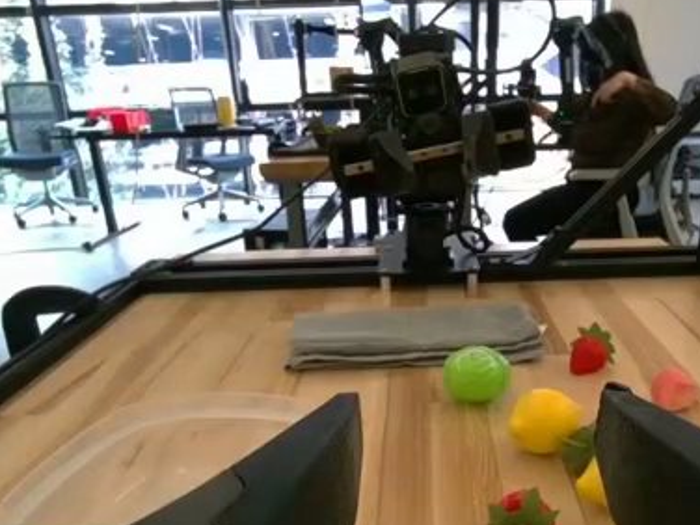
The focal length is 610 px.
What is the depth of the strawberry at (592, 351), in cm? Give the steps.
Actual size ~ 4.1 cm
Opposite edges: (592, 324), (592, 371)
Apparent size = 371 - 324 = 47 px
Distance from the camera = focal length * actual size / apparent size = 610 * 4.1 / 47 = 53.2 cm
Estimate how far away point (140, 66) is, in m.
3.828
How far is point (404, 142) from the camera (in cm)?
57.4
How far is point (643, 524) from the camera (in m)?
0.087
